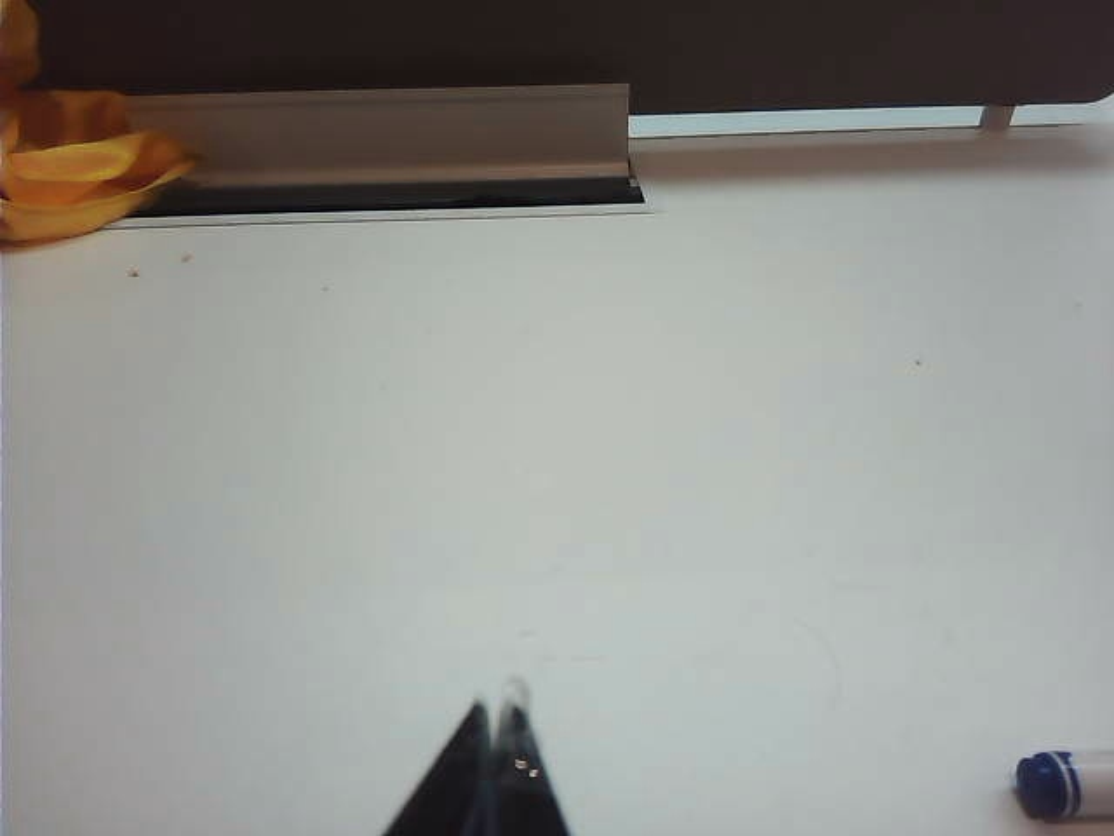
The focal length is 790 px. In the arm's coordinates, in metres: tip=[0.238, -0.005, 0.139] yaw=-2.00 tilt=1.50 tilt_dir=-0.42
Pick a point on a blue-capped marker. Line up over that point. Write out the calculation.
Blue-capped marker: pixel (1062, 784)
Where the gripper would land: below the picture
Error right in the picture ≈ 0.126 m
Error up in the picture ≈ 0.059 m
Picture right, in the arm's axes = (cos(yaw), sin(yaw)) = (cos(-2.00), sin(-2.00)) = (-0.416, -0.909)
Picture up, in the arm's axes = (-sin(yaw), cos(yaw)) = (0.909, -0.416)
Move = error right × picture right + error up × picture up = 0.126 × (-0.416, -0.909) + 0.059 × (0.909, -0.416) = (0.001, -0.139) m
Target = tip + move = (0.238, -0.005) + (0.001, -0.139) = (0.239, -0.144) m
Length of the move = √(0.001² + (-0.139)²) = 0.139 m
Already lined up (within 0.02 m)? 0.139 ≥ 0.02, so no
